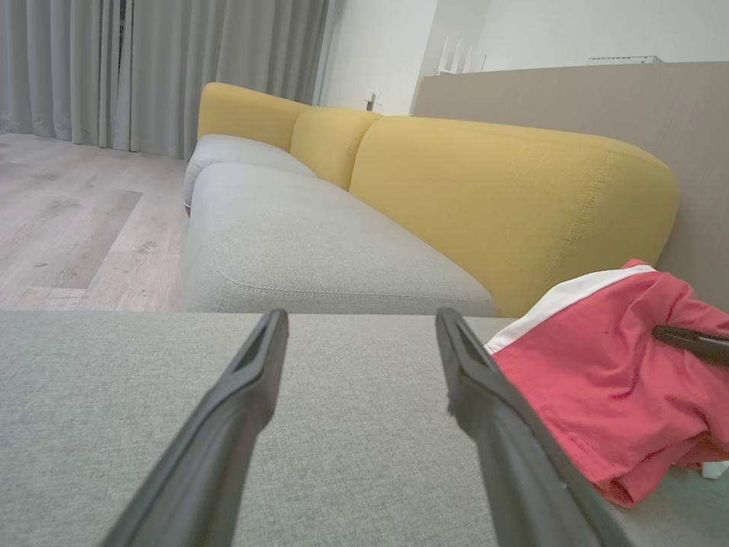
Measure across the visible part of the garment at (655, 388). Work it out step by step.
Real size ≈ 16.4 cm
Edge pixels: (570, 280), (711, 460)
Size in pixels = sqrt((711 - 570)^2 + (460 - 280)^2) = 229 px
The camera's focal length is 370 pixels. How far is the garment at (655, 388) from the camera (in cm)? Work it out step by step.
Distance from the camera = focal length * real size / size in pixels = 370 * 16.4 / 229 = 26.5 cm
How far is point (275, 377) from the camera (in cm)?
8.7
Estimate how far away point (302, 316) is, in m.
0.41
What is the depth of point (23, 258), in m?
1.08
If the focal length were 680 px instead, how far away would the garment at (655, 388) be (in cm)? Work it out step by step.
Distance from the camera = focal length * real size / size in pixels = 680 * 16.4 / 229 = 48.7 cm
